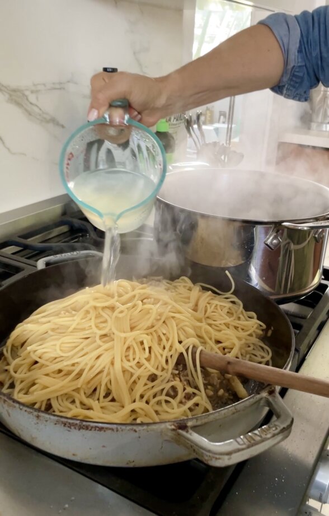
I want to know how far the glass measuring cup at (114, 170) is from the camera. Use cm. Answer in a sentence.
The glass measuring cup at (114, 170) appears at a camera distance of 76.7 centimetres.
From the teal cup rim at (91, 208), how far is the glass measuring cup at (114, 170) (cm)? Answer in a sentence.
The distance separating the teal cup rim at (91, 208) and the glass measuring cup at (114, 170) is roughly 8.5 centimetres.
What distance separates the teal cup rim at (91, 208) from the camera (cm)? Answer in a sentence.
From the viewpoint of this photo, the teal cup rim at (91, 208) is 69.9 centimetres away.
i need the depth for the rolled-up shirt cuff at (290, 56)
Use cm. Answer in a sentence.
Seen from the camera, the rolled-up shirt cuff at (290, 56) lies at a depth of 86.1 centimetres.
